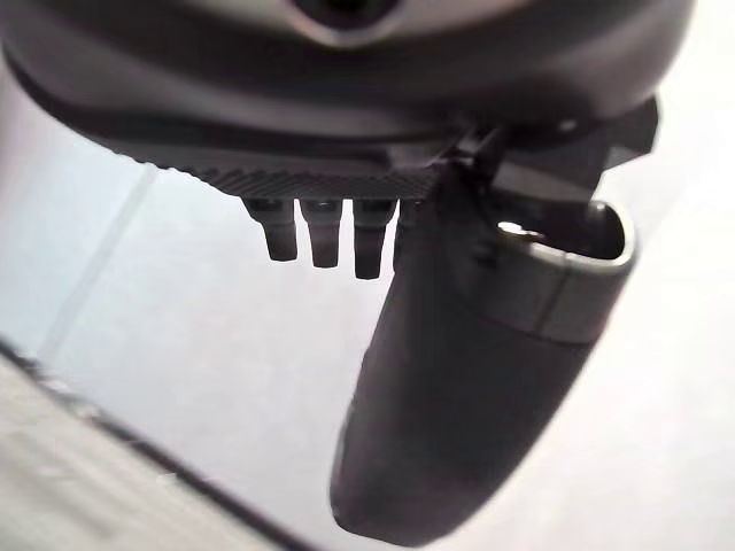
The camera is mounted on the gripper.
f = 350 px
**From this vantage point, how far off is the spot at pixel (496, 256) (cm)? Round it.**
6 cm

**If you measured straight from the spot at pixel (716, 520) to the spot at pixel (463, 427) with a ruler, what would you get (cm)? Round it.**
60 cm

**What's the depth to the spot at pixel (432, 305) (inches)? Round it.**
3 in

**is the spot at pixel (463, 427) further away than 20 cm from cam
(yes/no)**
no

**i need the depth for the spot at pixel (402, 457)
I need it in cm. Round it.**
9 cm

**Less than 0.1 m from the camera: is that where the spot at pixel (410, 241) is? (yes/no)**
yes

